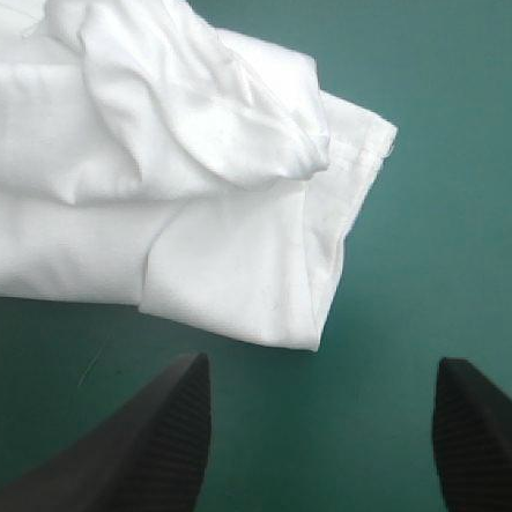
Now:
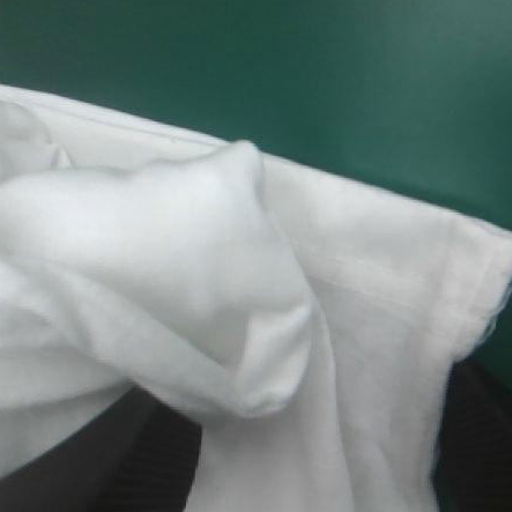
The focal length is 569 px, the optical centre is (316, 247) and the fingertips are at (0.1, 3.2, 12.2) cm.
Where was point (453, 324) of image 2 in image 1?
[370, 161]
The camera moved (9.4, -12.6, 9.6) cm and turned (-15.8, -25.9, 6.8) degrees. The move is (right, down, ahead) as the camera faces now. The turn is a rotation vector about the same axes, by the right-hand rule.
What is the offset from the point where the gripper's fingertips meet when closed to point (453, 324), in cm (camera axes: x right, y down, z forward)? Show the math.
Match in image 1: (370, 161)
Lens distortion: small
Without the rotation = (370, 161) rotated by (15.8, 25.9, -6.8) degrees = (659, -70)
Disparity in y = -70 - 324 = -394 px
Pixels from centre = -70 - 247 = -317 px
Depth = (focal length · move down - pixels from centre · move ahead) / disparity = (569 · (-12.6) - (-317) · 9.6) / (-394) = (-7169.4 - (-3043.2)) / (-394) = -4126.2 / (-394) = 10.5 cm
Right of the camera = (x - centre x) · depth / focal length = (453 - 316) · 10.5 / 569 = 2.5 cm
Down from the camera = (y - centre y) · depth / focal length = (324 - 247) · 10.5 / 569 = 1.4 cm
From the fingertips = (right, down, depth) - fingertips = (2.5, 1.4, 10.5) - (0.1, 3.2, 12.2) = (2.4, -1.8, -1.7) cm
Between the fingers? no
